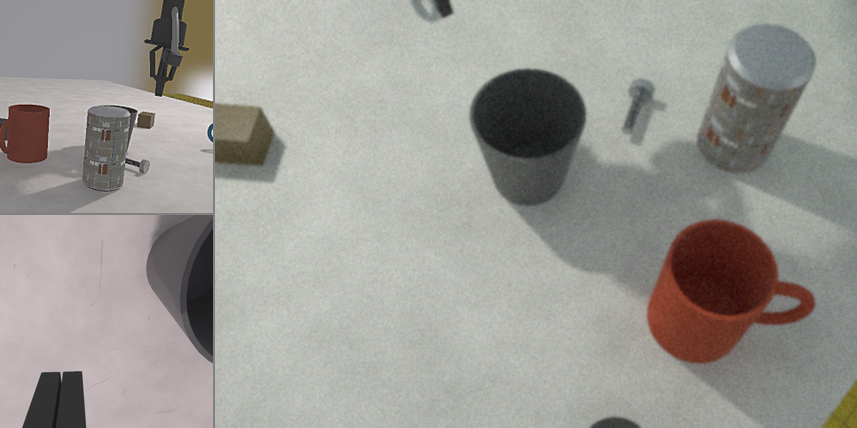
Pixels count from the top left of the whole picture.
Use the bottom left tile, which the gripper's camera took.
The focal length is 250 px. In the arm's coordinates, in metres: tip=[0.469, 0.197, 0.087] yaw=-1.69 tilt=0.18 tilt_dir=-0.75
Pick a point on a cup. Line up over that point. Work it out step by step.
Cup: pixel (202, 284)
Spot straight below the gripper: (61, 300)
Gap right in the picture ≈ 0.114 m
Gap up in the picture ≈ 0.008 m
Picture right, in the arm's axes = (cos(yaw), sin(yaw)) = (cos(-1.69), sin(-1.69)) = (-0.119, -0.993)
Picture up, in the arm's axes = (-sin(yaw), cos(yaw)) = (0.993, -0.119)
Move = gap right · picture right + gap up · picture up = 0.114 · (-0.119, -0.993) + 0.008 · (0.993, -0.119) = (-0.006, -0.114) m
New position = tip + move = (0.469, 0.197) + (-0.006, -0.114) = (0.463, 0.083) m
Distance to move = √((-0.006)² + (-0.114)²) = 0.114 m
Lined up before moving (within 0.02 m)? 0.114 ≥ 0.02, so no
